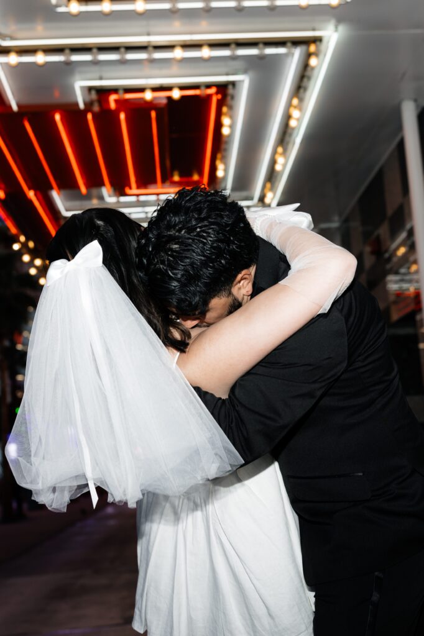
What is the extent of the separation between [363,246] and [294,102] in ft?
8.90

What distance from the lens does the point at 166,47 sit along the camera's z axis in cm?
499

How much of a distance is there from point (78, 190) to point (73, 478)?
652cm

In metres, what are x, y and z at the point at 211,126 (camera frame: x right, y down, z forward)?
(0.00, -1.75, 5.69)

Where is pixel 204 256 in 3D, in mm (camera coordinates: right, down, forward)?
(-17, -151, 1525)

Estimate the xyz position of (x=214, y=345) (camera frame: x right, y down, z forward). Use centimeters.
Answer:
(1, 7, 154)

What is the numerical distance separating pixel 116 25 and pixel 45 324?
151 inches

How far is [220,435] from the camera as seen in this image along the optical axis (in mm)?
1549

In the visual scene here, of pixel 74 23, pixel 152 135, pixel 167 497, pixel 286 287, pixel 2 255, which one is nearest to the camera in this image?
pixel 286 287

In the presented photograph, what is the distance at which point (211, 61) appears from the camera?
5277 mm

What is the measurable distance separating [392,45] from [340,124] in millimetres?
1346

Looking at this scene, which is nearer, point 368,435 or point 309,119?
point 368,435

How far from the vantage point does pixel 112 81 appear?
5402 mm

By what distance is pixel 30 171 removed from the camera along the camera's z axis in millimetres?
5957

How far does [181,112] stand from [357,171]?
2.92 metres

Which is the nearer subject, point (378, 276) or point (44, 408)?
point (44, 408)

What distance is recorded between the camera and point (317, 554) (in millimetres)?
1622

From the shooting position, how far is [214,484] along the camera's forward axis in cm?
183

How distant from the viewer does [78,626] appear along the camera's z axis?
473cm

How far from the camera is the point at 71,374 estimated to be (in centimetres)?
159

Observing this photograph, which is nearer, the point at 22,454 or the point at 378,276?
the point at 22,454

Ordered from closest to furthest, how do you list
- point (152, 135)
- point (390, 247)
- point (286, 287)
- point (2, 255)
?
point (286, 287), point (152, 135), point (390, 247), point (2, 255)

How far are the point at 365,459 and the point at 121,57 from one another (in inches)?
167
